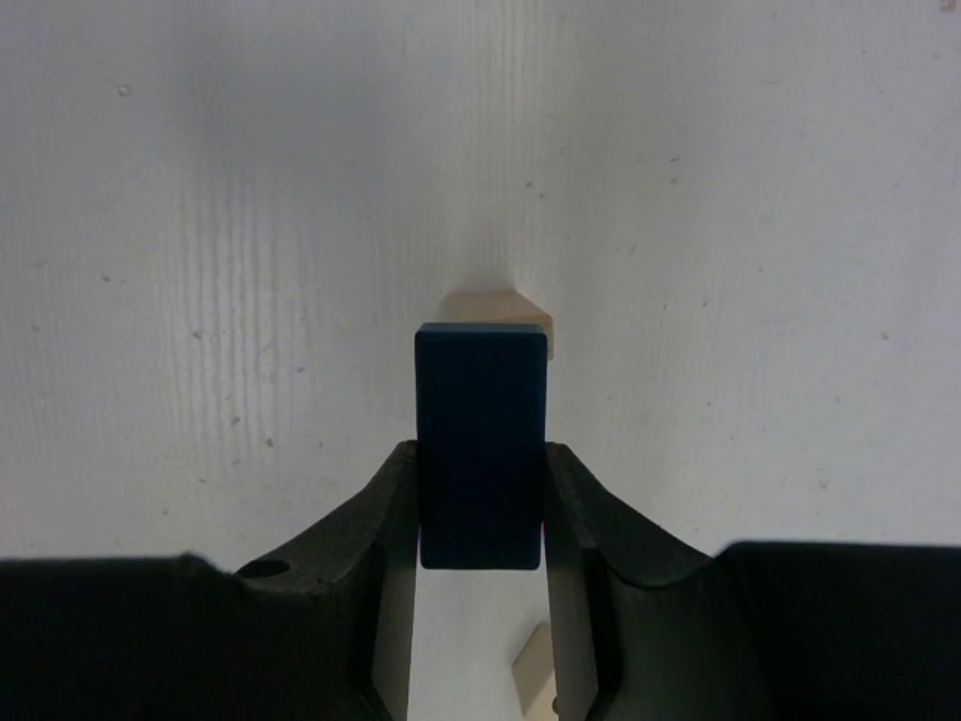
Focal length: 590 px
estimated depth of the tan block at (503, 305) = 22 centimetres
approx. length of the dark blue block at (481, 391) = 6 centimetres
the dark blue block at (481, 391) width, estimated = 3 centimetres
